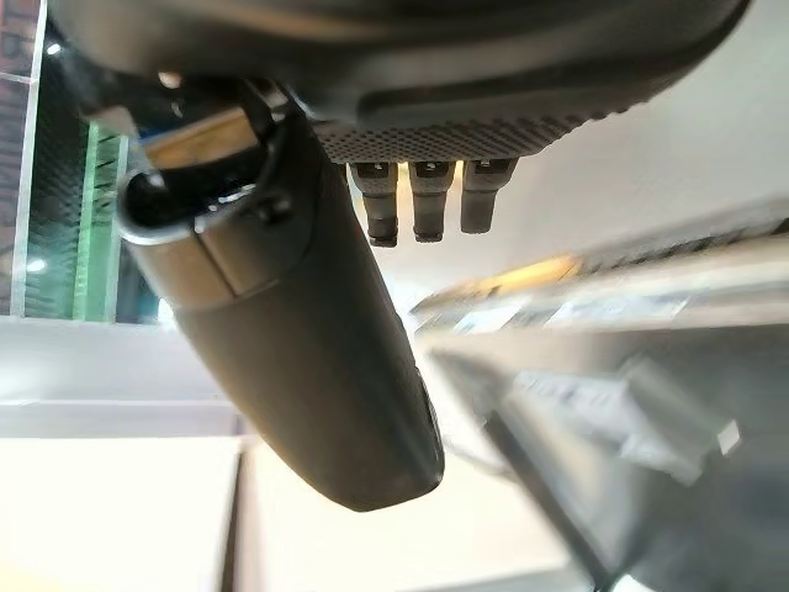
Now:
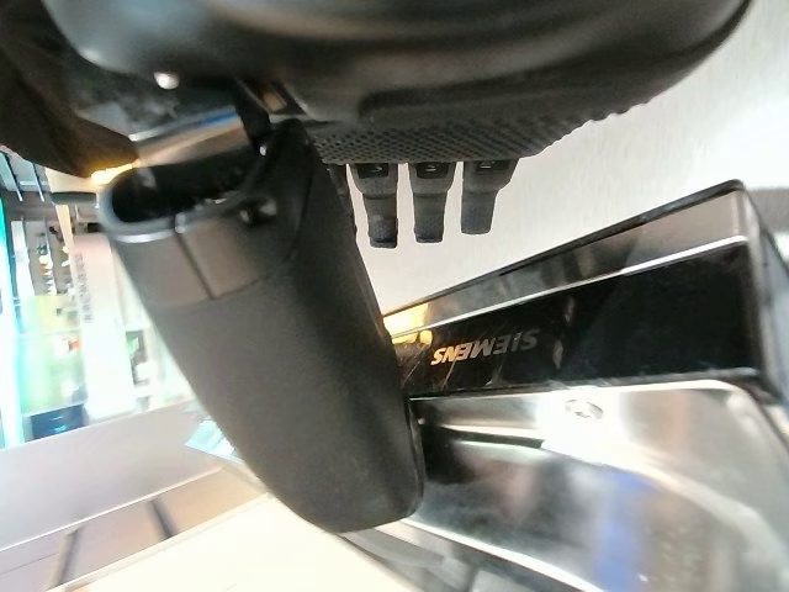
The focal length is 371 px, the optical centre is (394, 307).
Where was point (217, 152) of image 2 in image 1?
moved
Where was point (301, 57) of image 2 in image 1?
on the gripper
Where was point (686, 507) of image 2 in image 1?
out of view
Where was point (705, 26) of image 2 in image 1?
on the gripper
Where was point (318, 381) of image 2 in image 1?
moved
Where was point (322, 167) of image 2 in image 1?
on the gripper
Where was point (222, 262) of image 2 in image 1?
moved
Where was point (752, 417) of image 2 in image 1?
out of view
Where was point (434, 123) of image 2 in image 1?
on the gripper
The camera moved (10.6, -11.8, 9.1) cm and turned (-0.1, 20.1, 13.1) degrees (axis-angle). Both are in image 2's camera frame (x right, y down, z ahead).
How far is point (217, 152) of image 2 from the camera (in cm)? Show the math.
Same point in image 1: it moved, so can't triangulate
Depth by eye ~ 5.7 cm
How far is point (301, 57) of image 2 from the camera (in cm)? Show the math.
Same point in image 1: it moves with the camera, so can't triangulate
Depth by eye ~ 4.8 cm
